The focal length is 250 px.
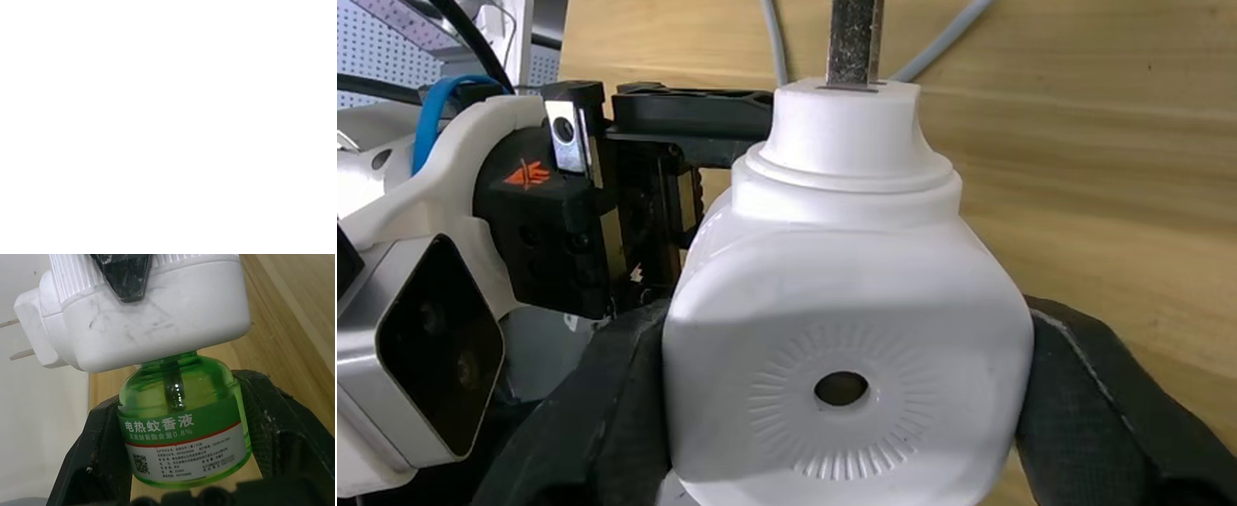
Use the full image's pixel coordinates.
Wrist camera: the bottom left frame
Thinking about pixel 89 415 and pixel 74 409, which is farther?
pixel 74 409

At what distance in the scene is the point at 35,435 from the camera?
0.744 ft

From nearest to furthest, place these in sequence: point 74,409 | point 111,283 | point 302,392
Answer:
point 111,283
point 302,392
point 74,409

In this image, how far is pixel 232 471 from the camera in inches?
2.97

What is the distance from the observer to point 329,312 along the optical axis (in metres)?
0.220

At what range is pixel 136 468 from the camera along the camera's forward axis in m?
0.080

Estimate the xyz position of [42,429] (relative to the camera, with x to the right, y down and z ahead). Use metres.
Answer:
(-0.119, 0.047, 0.237)

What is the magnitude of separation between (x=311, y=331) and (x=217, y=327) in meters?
0.197

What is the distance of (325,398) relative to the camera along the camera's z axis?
7.52 inches

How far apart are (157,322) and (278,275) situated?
25.8 cm

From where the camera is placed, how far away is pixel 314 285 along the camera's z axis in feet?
0.782

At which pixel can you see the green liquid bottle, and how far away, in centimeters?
(182,418), 7.1 centimeters

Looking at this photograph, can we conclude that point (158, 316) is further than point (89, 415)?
No

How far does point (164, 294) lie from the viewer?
61 mm

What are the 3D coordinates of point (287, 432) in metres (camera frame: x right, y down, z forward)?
(0.030, 0.013, 0.063)

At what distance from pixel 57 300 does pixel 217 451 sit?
0.061 m

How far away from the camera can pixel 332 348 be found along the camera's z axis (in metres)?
0.207
